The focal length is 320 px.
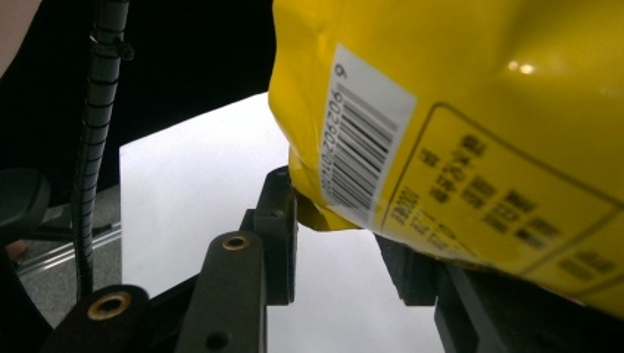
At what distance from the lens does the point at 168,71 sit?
2.759ft

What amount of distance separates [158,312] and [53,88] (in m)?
1.02

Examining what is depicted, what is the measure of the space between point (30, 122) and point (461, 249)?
3.767 ft

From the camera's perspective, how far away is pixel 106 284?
41.63 inches

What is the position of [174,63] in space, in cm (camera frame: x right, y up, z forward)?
(-35.7, 29.8, 83.4)

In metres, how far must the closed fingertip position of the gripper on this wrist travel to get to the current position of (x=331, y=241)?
0.14

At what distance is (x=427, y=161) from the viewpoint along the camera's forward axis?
5.0 centimetres

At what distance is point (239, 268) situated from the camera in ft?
0.21

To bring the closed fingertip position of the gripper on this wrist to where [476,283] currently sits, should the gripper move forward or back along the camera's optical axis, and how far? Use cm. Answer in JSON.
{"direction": "back", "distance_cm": 5.1}

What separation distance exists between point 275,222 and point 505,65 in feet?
0.19

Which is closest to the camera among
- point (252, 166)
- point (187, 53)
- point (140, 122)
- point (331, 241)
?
point (331, 241)

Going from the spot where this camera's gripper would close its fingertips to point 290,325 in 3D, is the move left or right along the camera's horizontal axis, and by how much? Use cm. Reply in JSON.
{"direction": "left", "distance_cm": 2.2}

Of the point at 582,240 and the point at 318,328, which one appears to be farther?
the point at 318,328

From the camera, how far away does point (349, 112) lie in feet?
0.18

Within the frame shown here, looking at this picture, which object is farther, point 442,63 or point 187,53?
point 187,53

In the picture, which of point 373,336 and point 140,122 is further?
point 140,122

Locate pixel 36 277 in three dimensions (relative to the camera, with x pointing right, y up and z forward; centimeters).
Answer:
(-96.2, -35.0, 111.0)

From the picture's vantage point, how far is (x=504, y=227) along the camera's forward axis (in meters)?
0.05

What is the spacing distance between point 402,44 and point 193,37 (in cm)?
89.2

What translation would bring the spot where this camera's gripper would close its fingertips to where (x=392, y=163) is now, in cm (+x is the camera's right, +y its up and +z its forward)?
(0.5, 1.1, -5.7)

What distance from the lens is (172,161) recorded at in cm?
35.6

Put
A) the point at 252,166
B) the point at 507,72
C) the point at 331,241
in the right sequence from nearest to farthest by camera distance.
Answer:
the point at 507,72 → the point at 331,241 → the point at 252,166

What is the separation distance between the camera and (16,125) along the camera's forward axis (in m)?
0.86

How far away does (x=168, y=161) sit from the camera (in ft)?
1.17

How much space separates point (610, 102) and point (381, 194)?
0.114 ft

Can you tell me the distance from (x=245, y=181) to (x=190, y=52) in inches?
25.87

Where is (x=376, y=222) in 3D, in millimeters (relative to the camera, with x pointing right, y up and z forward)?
(14, -10, 68)
